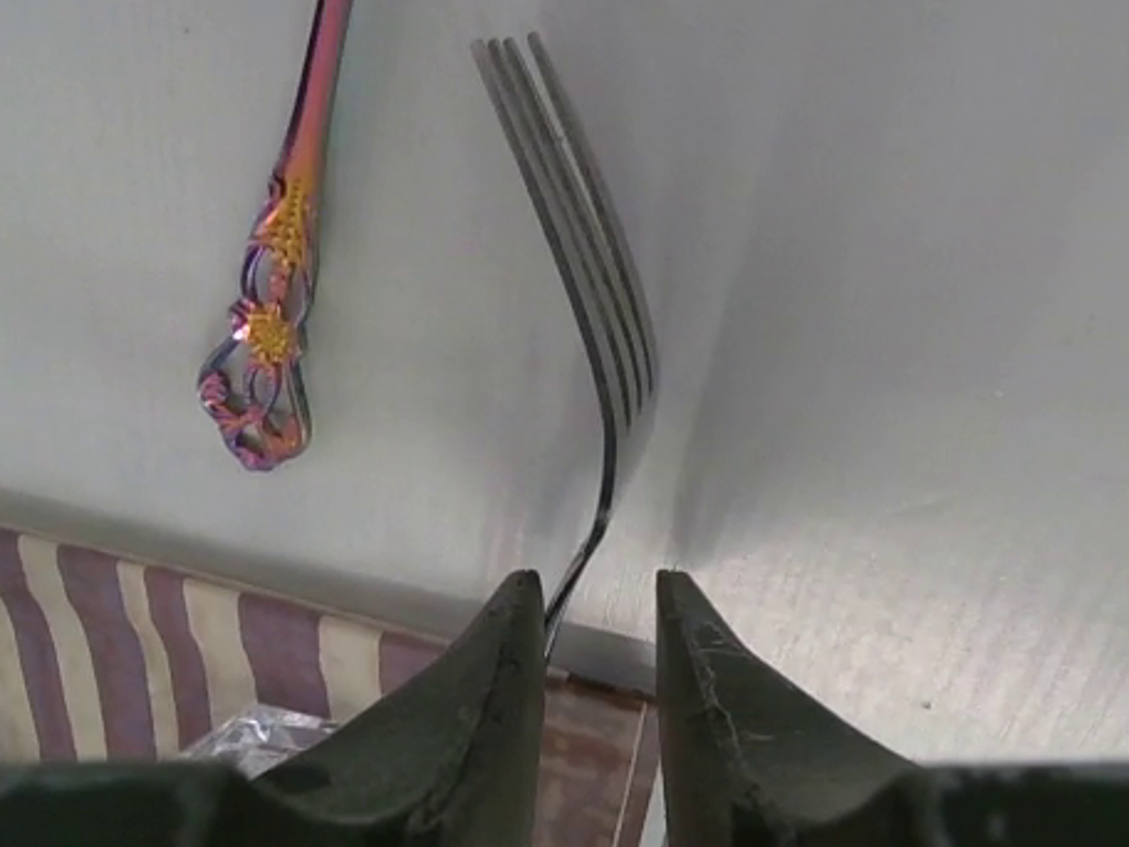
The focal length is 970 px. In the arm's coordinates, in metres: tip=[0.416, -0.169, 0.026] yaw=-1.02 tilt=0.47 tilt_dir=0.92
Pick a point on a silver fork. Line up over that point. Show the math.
Silver fork: pixel (545, 137)
Spot straight below the gripper: (608, 562)
Offset right in the picture ≈ -0.009 m
Offset up in the picture ≈ 0.066 m
Picture right, in the arm's axes = (cos(yaw), sin(yaw)) = (cos(-1.02), sin(-1.02)) = (0.523, -0.852)
Picture up, in the arm's axes = (-sin(yaw), cos(yaw)) = (0.852, 0.523)
Move = offset right × picture right + offset up × picture up = -0.009 × (0.523, -0.852) + 0.066 × (0.852, 0.523) = (0.052, 0.042) m
Target = tip + move = (0.416, -0.169) + (0.052, 0.042) = (0.468, -0.127) m
Length of the move = √(0.052² + 0.042²) = 0.067 m
Lined up already (within 0.02 m)? 0.067 ≥ 0.02, so no
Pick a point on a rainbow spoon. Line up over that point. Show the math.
Rainbow spoon: pixel (248, 380)
Spot straight below the gripper: (608, 562)
Offset right in the picture ≈ -0.057 m
Offset up in the picture ≈ 0.029 m
Picture right, in the arm's axes = (cos(yaw), sin(yaw)) = (cos(-1.02), sin(-1.02)) = (0.523, -0.852)
Picture up, in the arm's axes = (-sin(yaw), cos(yaw)) = (0.852, 0.523)
Move = offset right × picture right + offset up × picture up = -0.057 × (0.523, -0.852) + 0.029 × (0.852, 0.523) = (-0.005, 0.064) m
Target = tip + move = (0.416, -0.169) + (-0.005, 0.064) = (0.411, -0.105) m
Length of the move = √((-0.005)² + 0.064²) = 0.064 m
Lined up already (within 0.02 m)? 0.064 ≥ 0.02, so no
